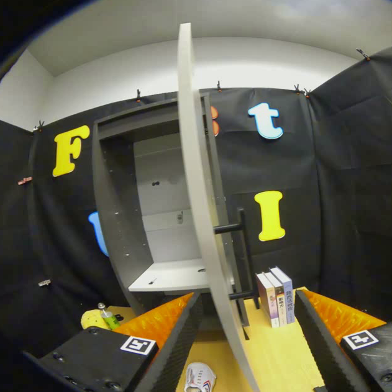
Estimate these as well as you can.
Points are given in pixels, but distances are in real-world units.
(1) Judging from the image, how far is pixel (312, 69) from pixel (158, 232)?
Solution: 153.2 centimeters
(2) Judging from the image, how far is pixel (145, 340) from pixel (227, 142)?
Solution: 103.9 centimeters
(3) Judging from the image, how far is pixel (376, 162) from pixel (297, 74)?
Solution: 90.8 centimeters
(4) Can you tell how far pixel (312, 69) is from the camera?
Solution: 99.7 centimeters
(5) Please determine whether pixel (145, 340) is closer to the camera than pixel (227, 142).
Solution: yes
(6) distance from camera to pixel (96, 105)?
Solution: 102.4 centimeters
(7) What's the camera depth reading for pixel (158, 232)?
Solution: 81.0 centimeters
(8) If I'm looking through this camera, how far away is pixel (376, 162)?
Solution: 55.7 centimeters
